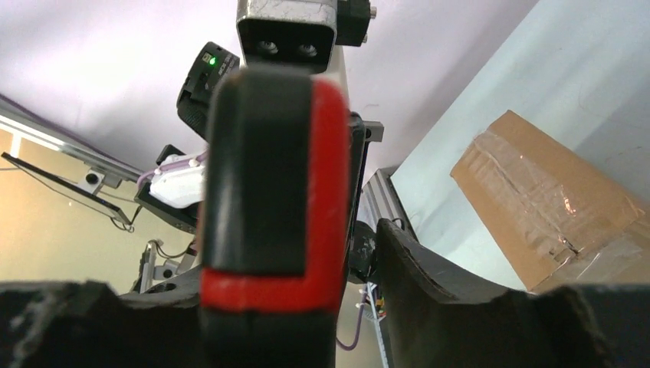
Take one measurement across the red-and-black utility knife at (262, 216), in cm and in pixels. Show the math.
Actual size ≈ 2.5 cm
Endpoints: (202, 215), (347, 219)
Size in pixels = sqrt((347 - 202)^2 + (219 - 215)^2) = 145 px
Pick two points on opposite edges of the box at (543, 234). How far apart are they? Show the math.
Actual size ≈ 10.3 cm
Endpoints: (517, 272), (592, 166)
Size in pixels = sqrt((592 - 517)^2 + (272 - 166)^2) = 130 px
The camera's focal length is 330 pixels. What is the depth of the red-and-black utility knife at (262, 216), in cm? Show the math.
Distance = focal length * actual size / size in pixels = 330 * 2.5 / 145 = 5.7 cm
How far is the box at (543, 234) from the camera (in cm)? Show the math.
Distance = focal length * actual size / size in pixels = 330 * 10.3 / 130 = 26.1 cm
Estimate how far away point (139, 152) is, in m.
0.766
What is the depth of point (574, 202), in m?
0.253
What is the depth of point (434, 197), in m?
0.597
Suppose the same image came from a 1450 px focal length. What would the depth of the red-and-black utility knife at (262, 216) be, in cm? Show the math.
Distance = focal length * actual size / size in pixels = 1450 * 2.5 / 145 = 25.0 cm
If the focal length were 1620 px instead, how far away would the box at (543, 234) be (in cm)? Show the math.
Distance = focal length * actual size / size in pixels = 1620 * 10.3 / 130 = 128.4 cm
